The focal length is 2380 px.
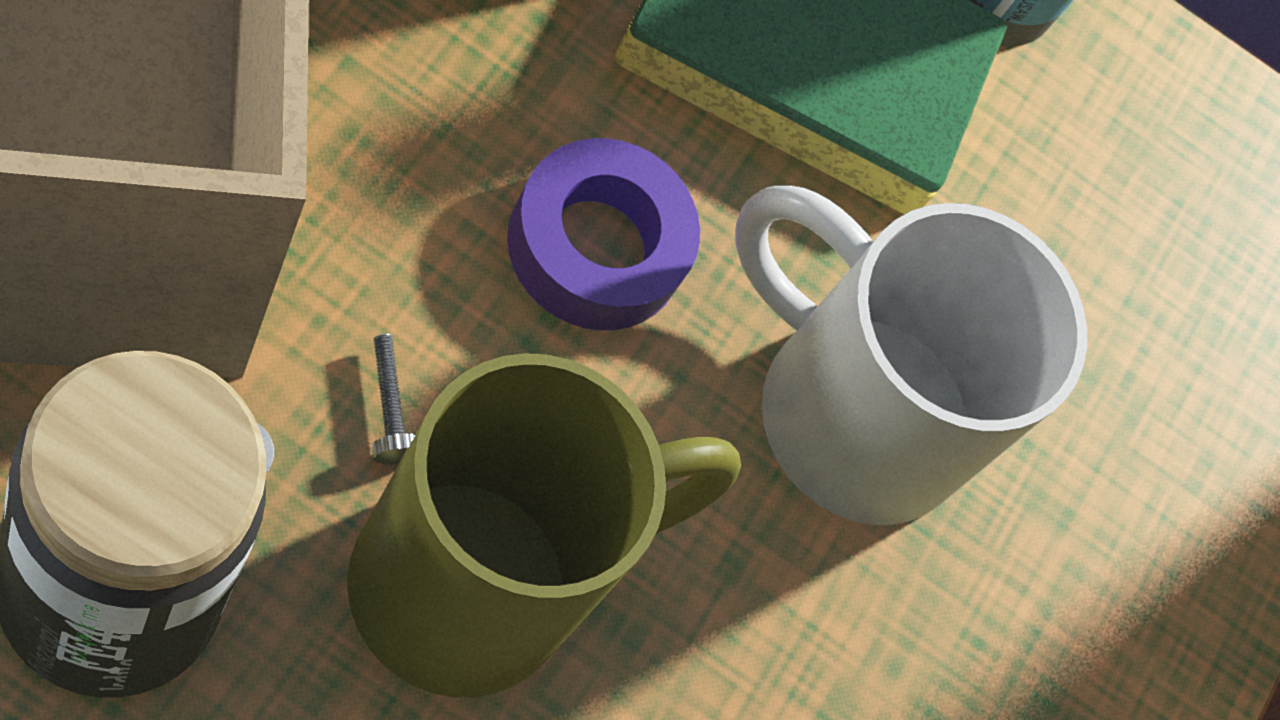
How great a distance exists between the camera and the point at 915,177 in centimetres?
76.3

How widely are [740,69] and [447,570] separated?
0.231 m

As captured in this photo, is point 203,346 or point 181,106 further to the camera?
point 181,106

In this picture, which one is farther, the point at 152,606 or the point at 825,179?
the point at 825,179

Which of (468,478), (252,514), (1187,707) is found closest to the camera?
(252,514)

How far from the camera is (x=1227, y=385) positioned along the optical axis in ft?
2.608

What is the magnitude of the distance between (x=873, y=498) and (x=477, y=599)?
162mm

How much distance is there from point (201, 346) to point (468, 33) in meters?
0.152

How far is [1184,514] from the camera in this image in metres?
0.771

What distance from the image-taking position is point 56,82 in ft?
2.341

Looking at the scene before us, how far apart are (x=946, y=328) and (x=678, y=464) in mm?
151

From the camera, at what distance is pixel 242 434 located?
1.881 feet

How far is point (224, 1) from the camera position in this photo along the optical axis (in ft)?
2.428

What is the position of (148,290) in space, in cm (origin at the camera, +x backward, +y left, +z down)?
(-63.8, 13.2, -1.9)

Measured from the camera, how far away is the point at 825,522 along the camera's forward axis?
0.733 metres

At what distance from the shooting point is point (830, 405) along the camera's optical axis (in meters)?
0.695

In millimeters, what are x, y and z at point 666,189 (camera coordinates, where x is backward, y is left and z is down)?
(-740, -8, -53)
